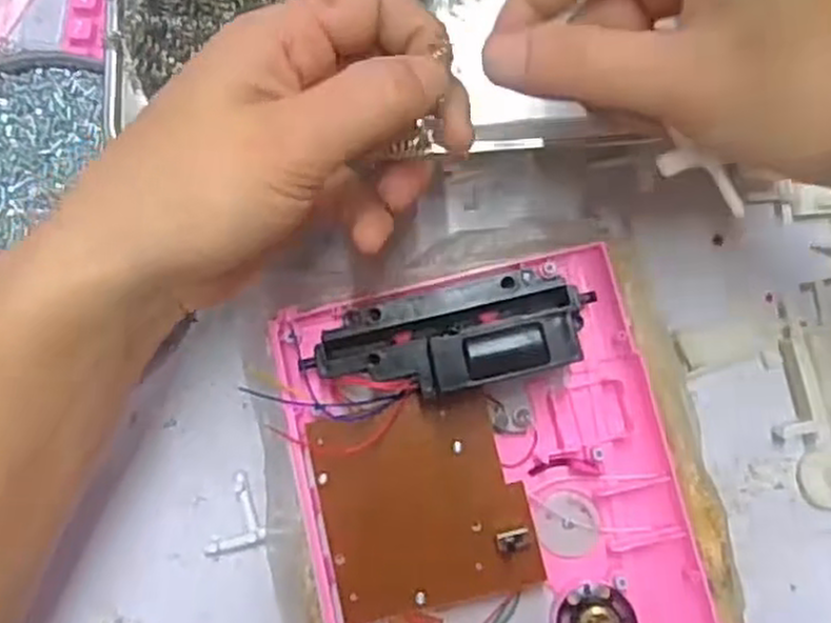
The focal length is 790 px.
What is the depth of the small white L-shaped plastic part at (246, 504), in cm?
32.6
